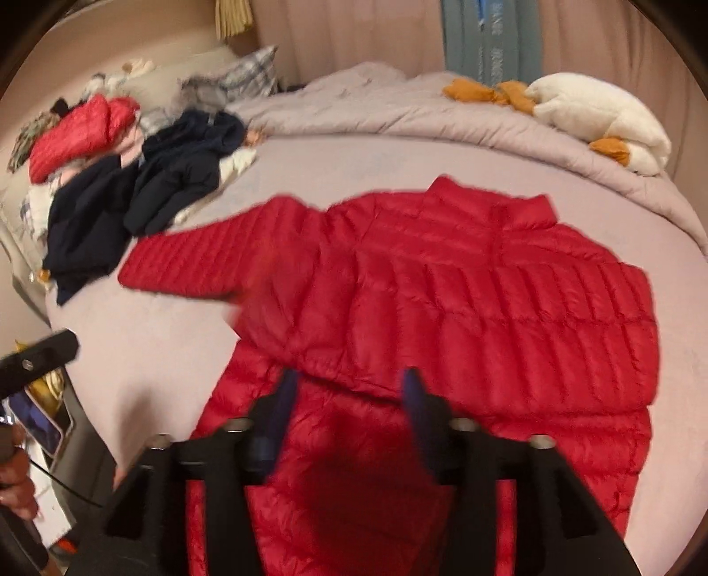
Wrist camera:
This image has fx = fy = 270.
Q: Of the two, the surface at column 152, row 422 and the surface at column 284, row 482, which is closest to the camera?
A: the surface at column 284, row 482
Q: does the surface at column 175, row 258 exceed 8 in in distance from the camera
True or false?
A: true
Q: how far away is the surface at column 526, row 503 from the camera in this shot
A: 1.9 in
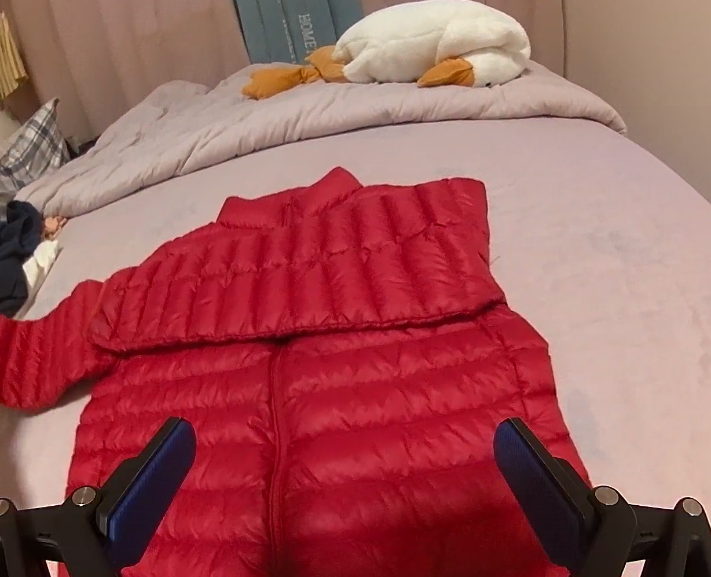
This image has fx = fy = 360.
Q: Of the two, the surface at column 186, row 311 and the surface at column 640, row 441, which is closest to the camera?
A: the surface at column 640, row 441
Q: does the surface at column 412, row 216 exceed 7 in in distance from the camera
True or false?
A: true
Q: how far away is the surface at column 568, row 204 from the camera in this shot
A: 16.0 in
